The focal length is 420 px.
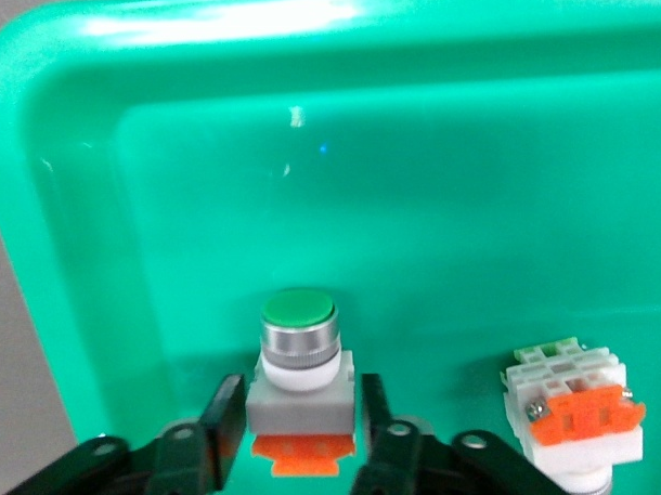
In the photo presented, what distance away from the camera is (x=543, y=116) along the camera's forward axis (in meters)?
0.133

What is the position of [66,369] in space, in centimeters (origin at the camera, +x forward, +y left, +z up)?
(13.9, 8.9, -4.1)

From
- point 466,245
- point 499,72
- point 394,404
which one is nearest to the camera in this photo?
point 499,72

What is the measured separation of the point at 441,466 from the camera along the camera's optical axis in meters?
0.106

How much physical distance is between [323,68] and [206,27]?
0.033 meters

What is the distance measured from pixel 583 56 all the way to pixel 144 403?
0.191 meters

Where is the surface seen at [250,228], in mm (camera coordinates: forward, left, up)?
(147, 28, 7)

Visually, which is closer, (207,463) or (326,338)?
(207,463)

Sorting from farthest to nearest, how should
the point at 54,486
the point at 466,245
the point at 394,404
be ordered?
the point at 394,404
the point at 466,245
the point at 54,486

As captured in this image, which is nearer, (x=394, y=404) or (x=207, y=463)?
(x=207, y=463)

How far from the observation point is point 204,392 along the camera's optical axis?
173 millimetres

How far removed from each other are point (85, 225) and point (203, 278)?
1.66 inches

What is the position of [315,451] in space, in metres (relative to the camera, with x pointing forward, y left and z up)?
(0.142, 0.005, -0.070)

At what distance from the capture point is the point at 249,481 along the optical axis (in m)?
0.190

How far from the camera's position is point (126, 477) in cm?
10.4

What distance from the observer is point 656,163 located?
0.137 m

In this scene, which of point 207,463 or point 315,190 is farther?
point 315,190

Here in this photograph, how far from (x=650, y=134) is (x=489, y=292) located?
0.072 metres

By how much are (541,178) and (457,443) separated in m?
0.089

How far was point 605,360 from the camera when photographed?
0.478 ft

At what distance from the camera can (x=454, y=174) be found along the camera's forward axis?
0.459ft

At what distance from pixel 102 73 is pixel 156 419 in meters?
0.130

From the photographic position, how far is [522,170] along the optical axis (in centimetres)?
13.9
